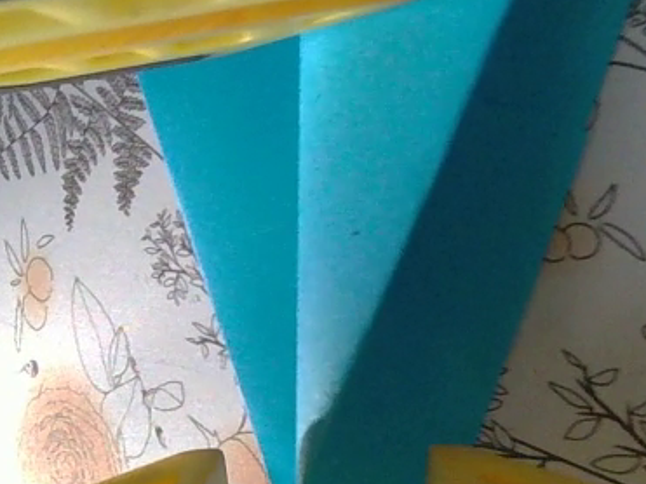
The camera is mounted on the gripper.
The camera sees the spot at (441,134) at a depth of 79 millimetres.
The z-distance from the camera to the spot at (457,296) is 87 millimetres.
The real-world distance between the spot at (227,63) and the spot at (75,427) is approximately 94 millimetres.
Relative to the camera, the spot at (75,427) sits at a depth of 154 millimetres.
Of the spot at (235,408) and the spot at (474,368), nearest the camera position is the spot at (474,368).
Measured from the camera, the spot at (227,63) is 108 millimetres away.
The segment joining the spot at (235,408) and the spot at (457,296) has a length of 57 millimetres.
